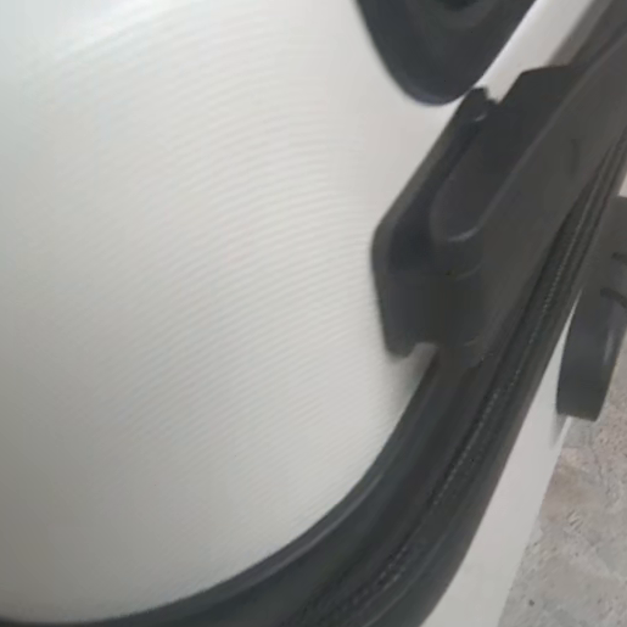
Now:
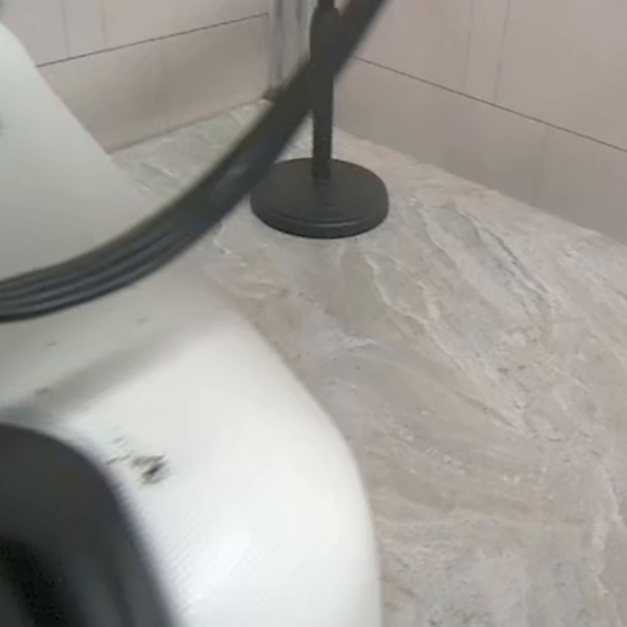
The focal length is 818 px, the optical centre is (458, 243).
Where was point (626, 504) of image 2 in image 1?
out of view
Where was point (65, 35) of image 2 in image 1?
out of view
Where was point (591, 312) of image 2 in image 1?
out of view
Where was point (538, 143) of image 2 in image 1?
out of view
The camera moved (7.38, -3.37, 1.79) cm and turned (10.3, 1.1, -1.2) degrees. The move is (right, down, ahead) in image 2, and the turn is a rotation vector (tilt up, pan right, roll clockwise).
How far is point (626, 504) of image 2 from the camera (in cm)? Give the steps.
In image 1: out of view, so can't triangulate
Depth by eye: about 42.8 cm
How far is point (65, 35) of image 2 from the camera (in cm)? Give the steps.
In image 1: out of view, so can't triangulate
Depth by eye: about 67.0 cm
